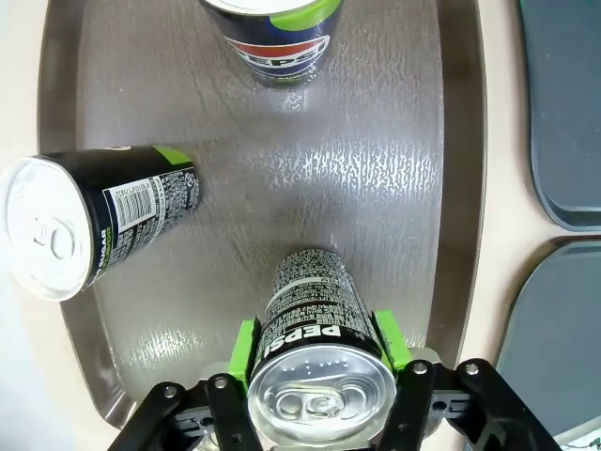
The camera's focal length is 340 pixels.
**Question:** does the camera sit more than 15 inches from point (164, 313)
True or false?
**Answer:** false

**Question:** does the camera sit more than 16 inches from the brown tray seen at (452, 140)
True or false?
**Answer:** false

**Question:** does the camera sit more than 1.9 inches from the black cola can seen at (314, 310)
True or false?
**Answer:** true

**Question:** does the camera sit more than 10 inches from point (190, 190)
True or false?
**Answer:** false

